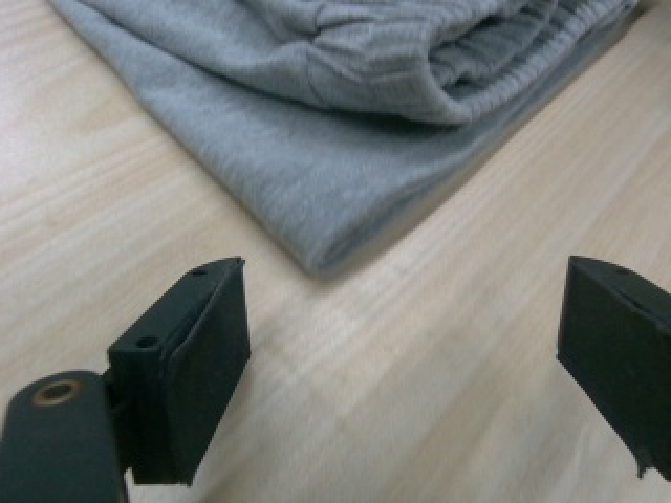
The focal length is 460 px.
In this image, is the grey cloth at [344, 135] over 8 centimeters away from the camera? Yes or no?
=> yes
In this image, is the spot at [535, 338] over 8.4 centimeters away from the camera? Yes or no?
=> yes
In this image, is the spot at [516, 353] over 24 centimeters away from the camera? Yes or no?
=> no
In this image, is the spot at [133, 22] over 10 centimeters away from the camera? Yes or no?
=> yes
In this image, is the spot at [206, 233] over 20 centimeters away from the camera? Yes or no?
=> no
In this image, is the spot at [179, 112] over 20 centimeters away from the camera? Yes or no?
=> no
